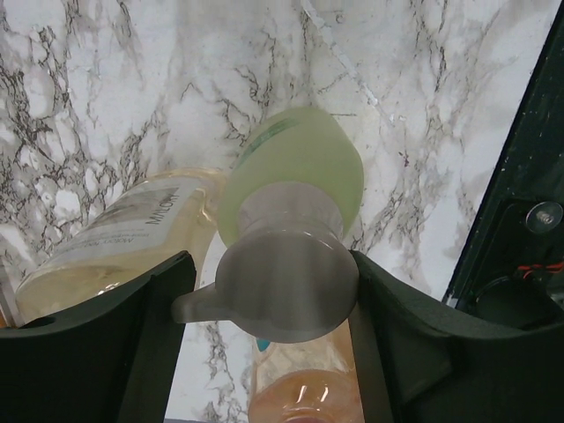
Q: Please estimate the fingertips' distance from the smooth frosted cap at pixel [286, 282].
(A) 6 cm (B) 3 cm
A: B
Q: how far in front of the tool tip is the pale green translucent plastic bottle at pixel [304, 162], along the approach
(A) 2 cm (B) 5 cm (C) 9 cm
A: B
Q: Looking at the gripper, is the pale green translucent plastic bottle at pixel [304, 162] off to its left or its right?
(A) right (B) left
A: A
